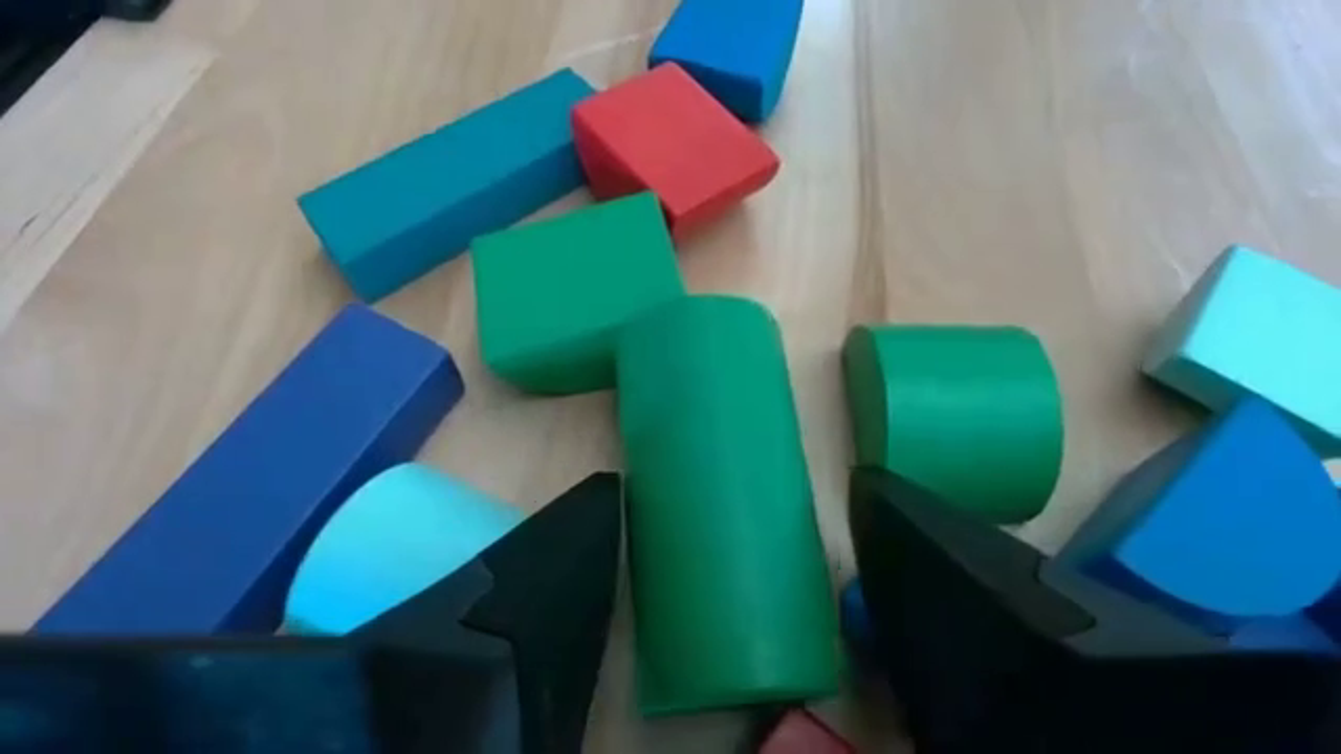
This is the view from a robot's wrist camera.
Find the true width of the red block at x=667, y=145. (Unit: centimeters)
3.2 centimeters.

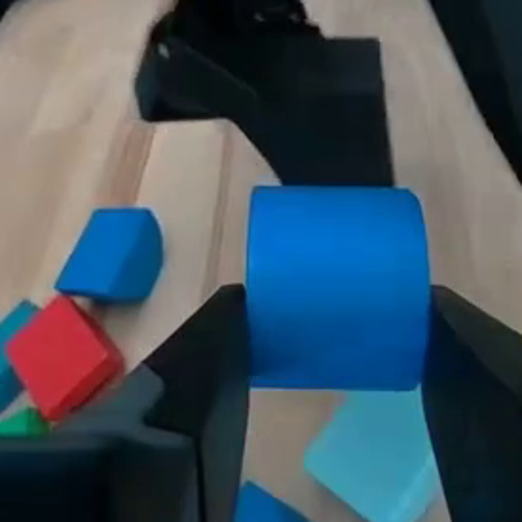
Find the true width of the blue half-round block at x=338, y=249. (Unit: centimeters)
3.1 centimeters.

